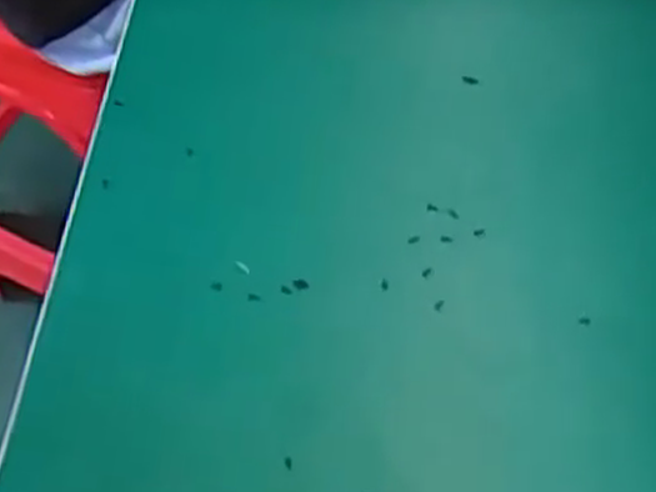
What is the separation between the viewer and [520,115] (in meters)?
0.446

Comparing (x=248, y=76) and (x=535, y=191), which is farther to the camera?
(x=248, y=76)

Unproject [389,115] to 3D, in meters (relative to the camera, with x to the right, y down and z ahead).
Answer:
(0.029, -0.061, 0.458)

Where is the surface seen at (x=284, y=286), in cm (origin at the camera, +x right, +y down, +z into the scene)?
(-1.8, 1.6, 41.4)

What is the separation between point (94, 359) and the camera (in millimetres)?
405

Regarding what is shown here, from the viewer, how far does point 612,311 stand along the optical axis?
40.0 centimetres

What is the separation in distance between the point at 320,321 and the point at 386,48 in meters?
0.153

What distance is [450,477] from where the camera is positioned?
1.215ft

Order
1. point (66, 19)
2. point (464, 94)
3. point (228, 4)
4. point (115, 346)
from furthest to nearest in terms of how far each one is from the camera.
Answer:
point (66, 19)
point (228, 4)
point (464, 94)
point (115, 346)

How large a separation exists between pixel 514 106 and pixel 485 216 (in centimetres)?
6.3

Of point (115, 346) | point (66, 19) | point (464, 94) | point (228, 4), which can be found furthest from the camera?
point (66, 19)

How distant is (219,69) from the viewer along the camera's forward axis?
48.5 centimetres

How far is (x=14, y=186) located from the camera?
1326mm

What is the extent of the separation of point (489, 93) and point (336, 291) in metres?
0.125

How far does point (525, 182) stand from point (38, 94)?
1.831 ft

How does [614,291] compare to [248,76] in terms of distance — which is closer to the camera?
[614,291]

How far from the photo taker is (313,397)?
39.0 cm

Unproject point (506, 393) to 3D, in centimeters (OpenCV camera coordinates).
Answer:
(7.0, 5.7, 38.9)

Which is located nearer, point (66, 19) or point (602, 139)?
point (602, 139)

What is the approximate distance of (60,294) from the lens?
0.419 metres

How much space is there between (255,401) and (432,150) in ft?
0.444

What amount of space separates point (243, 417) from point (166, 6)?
0.231 metres

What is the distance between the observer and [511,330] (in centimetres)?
40.0
